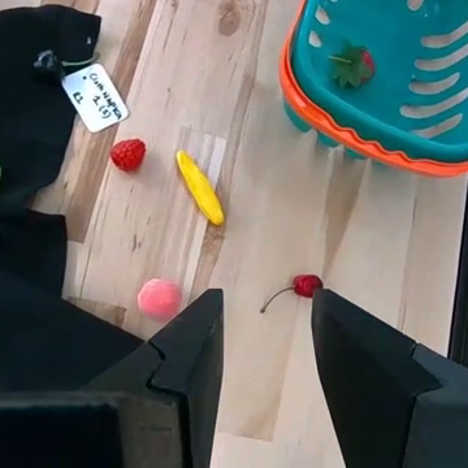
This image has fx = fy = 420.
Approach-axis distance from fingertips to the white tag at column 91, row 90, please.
~0.261 m

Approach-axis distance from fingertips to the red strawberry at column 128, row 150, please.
~0.230 m

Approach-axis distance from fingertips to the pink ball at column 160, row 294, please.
~0.182 m

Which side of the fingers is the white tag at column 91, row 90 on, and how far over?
0.128 m left

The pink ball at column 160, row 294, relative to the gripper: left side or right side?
Left

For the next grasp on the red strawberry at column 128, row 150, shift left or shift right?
Left

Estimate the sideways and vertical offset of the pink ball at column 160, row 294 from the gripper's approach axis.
0.067 m left, 0.090 m down

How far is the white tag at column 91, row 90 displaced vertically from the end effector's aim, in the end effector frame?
0.052 m up

